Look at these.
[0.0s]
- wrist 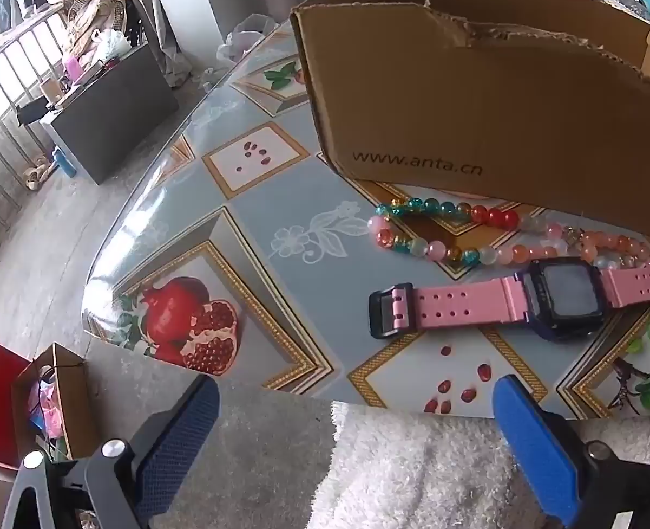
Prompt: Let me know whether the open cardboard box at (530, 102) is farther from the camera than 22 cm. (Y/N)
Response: N

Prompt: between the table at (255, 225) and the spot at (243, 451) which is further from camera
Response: The spot at (243, 451)

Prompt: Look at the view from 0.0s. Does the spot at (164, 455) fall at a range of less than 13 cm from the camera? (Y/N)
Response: Y

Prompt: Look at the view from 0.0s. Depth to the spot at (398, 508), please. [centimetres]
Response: 11.4 cm

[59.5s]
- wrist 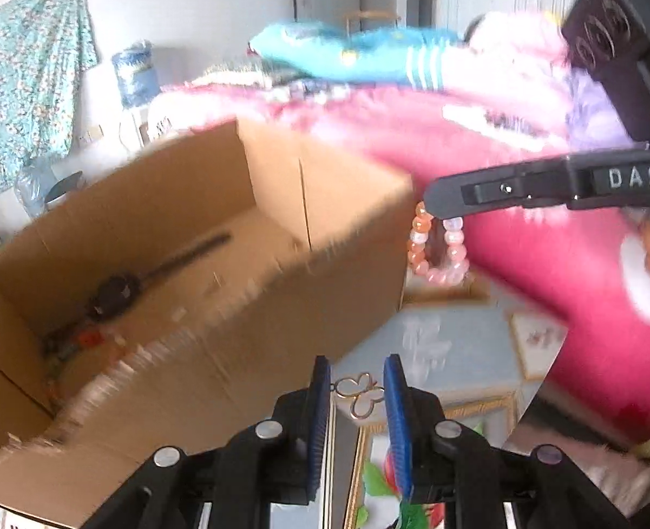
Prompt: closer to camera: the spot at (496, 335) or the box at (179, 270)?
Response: The spot at (496, 335)

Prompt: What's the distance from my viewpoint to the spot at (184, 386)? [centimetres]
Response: 13.3 cm

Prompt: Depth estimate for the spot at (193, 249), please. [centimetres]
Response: 32.8 cm

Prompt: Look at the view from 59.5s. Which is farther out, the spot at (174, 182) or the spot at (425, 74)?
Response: The spot at (425, 74)

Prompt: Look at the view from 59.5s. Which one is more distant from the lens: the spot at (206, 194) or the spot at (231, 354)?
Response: The spot at (206, 194)

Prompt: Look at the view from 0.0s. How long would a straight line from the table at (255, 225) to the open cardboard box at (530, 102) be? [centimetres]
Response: 17.5 cm

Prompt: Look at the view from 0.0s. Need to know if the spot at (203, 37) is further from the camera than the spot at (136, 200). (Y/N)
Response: Y

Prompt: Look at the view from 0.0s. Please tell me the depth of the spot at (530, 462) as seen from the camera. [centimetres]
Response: 7.1 cm

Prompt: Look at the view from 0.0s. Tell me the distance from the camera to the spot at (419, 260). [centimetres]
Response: 17.7 cm

